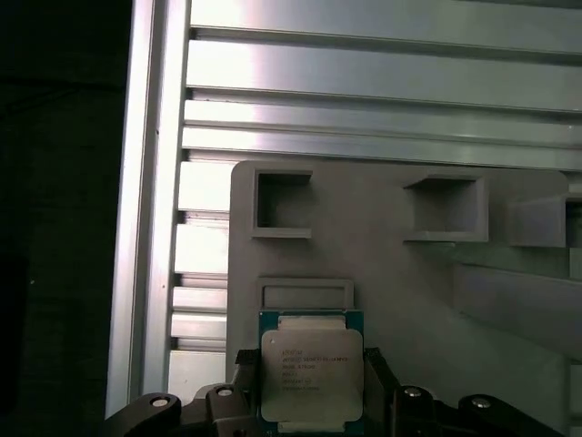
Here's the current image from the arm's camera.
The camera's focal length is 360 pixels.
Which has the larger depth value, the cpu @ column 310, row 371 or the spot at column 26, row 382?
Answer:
spot at column 26, row 382
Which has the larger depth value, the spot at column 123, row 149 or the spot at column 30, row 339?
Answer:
spot at column 30, row 339
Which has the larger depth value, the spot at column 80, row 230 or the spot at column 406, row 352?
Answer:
spot at column 80, row 230
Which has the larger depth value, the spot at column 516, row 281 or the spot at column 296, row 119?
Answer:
spot at column 296, row 119
